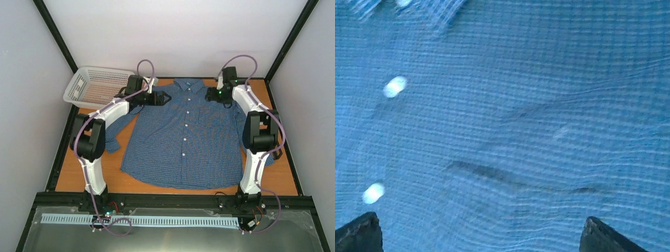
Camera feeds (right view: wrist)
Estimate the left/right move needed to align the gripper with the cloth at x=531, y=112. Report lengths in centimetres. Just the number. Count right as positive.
+3.2

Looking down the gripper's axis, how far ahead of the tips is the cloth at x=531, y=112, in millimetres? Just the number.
87

